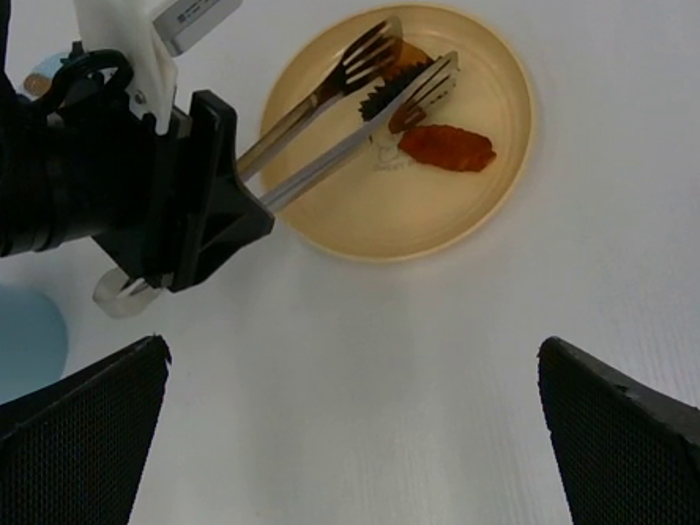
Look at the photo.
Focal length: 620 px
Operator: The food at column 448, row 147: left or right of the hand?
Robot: Going by the photo, right.
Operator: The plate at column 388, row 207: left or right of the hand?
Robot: Going by the photo, right.
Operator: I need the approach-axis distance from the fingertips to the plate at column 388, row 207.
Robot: About 9.2 inches, forward only.
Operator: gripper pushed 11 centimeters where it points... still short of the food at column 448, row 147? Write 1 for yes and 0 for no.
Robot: 1
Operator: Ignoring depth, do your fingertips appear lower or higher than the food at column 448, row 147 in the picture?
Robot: In the picture, the fingertips appear lower than the food at column 448, row 147.
